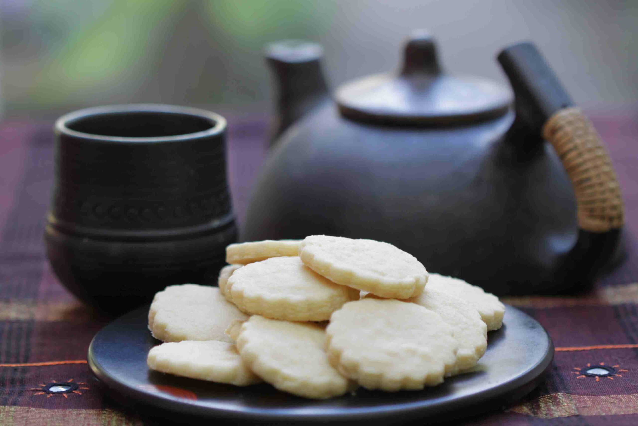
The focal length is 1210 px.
In the real world, how wide is the dark ceramic cup? A rough figure will do.

9 cm

Next, the distance between the teapot lid at (422, 93) and the dark ceramic cup at (138, 202). A rough figure will do.

18 cm

I want to know how far the shortbread cookie at (286, 290) is from the camera. A rough figure will do.

46 cm

Could you estimate how far the dark brown teapot is from the camera? A rough figure will do.

61 cm

